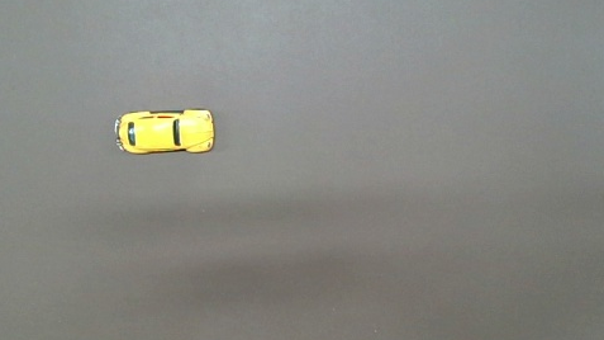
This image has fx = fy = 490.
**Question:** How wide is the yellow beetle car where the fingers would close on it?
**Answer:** 4.5 cm.

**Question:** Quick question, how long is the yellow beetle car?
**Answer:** 10.9 cm.

